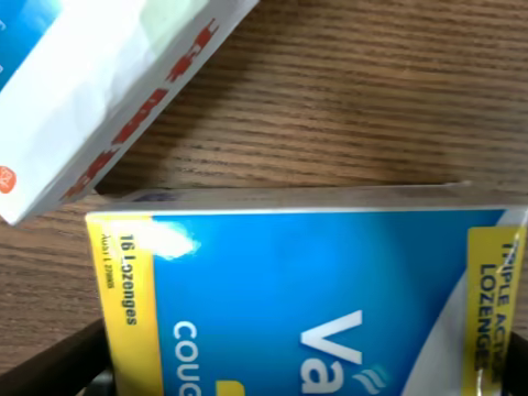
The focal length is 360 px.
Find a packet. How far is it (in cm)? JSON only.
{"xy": [296, 290], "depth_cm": 6.3}
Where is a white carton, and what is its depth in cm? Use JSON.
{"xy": [69, 69], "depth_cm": 5.7}
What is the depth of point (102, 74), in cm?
5.8
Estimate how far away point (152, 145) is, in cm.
8.8
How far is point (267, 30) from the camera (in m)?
0.081
